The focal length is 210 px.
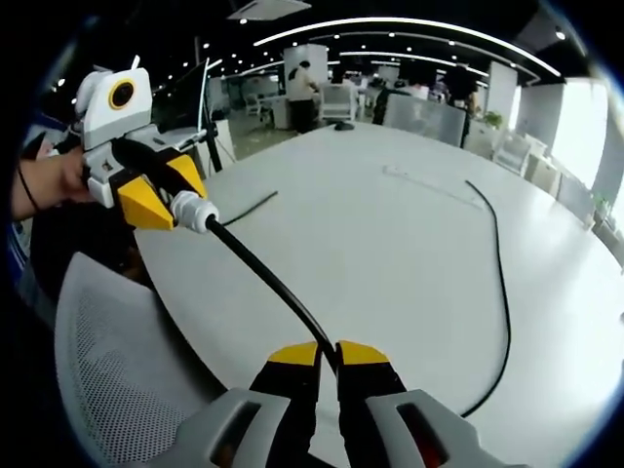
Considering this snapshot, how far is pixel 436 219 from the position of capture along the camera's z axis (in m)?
0.37

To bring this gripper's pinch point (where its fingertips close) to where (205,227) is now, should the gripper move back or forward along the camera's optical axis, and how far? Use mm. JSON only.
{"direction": "back", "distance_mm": 21}

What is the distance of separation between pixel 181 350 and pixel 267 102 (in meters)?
4.65

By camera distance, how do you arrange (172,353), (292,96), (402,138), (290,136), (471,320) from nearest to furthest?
(172,353) < (471,320) < (402,138) < (292,96) < (290,136)

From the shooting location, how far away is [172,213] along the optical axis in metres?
0.11

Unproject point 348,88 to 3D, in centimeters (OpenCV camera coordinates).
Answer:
(35.5, -200.2, 212.7)

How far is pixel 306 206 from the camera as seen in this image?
1.353 ft

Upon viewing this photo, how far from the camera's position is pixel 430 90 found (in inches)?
89.23

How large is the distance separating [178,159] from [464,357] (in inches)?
14.08

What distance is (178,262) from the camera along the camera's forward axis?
12.16 inches

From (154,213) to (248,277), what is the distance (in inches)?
7.93

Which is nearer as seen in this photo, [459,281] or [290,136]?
[459,281]

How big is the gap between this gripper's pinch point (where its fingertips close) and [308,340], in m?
0.11

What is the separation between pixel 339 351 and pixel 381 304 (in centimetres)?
17.2

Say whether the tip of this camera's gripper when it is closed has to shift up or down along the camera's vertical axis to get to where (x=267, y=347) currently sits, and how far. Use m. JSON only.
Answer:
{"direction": "down", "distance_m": 0.061}

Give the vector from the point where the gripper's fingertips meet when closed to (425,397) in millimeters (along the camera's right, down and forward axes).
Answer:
(30, -11, -79)

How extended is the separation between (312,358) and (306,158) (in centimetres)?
61.6

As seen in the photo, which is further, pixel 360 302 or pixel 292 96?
pixel 292 96

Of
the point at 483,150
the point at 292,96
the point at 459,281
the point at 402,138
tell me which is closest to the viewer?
the point at 459,281

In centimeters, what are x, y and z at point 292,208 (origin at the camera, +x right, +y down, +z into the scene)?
(-5.7, -6.8, 41.0)

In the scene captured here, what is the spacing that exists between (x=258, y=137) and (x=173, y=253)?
3651mm

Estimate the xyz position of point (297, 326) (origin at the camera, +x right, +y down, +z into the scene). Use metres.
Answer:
(-0.028, 0.101, 0.233)

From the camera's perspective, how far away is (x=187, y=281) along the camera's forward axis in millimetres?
280

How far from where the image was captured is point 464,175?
54.2 centimetres

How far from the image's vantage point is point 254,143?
10.028ft

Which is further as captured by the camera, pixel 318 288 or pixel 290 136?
pixel 290 136

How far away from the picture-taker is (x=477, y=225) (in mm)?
357
